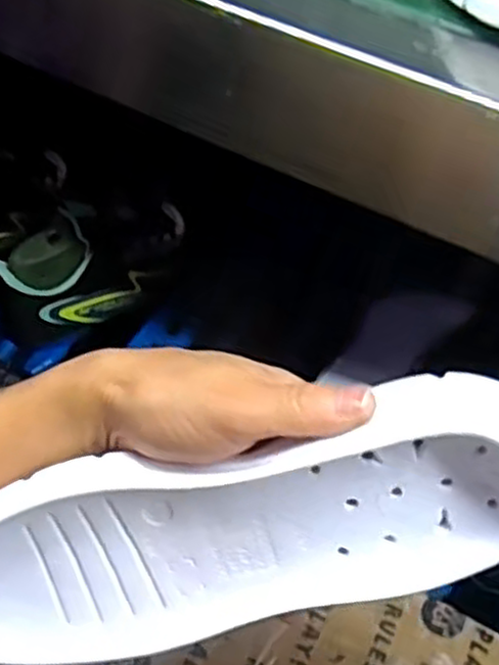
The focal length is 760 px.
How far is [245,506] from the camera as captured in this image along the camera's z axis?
339mm

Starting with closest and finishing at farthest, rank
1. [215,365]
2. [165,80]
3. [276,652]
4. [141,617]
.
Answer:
[215,365]
[141,617]
[276,652]
[165,80]

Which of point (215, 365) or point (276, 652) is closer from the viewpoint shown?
point (215, 365)

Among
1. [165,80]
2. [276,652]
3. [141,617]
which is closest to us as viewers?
[141,617]

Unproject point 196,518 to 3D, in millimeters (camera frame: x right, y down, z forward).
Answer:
(-24, 86, 344)

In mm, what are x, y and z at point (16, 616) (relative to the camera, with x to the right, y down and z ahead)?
(-112, 136, 347)

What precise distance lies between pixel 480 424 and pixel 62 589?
20.7 cm

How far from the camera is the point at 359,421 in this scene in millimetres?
312

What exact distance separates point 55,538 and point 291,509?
0.112m

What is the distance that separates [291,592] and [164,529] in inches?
2.64

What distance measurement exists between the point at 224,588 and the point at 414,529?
9.4 centimetres

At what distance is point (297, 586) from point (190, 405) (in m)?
0.106

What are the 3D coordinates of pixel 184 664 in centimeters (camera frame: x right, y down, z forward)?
(-4.7, 24.1, 52.7)

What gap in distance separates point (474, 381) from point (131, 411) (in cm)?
14.7

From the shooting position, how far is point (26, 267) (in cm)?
67.8

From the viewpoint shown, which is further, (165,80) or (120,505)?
(165,80)

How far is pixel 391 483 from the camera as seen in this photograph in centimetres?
33.4

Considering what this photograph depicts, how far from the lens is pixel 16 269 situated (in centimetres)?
67.0

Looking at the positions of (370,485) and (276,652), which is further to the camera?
(276,652)

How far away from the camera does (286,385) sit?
319 mm

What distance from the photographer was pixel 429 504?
33.5 centimetres

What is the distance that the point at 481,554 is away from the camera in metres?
0.326

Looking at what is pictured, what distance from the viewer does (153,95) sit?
0.798 m
